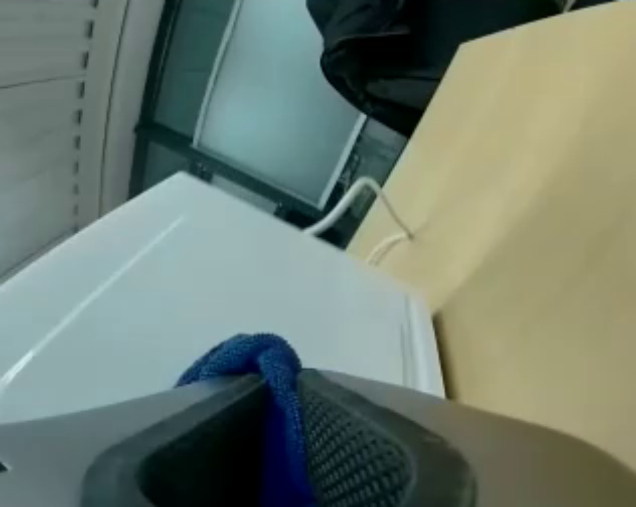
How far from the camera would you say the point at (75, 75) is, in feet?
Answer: 5.5 ft.
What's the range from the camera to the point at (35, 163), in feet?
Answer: 5.7 ft.
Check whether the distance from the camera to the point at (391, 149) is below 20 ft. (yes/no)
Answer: Yes.
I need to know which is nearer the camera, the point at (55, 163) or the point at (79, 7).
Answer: The point at (79, 7).
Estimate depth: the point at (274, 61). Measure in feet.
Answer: 6.6 ft.
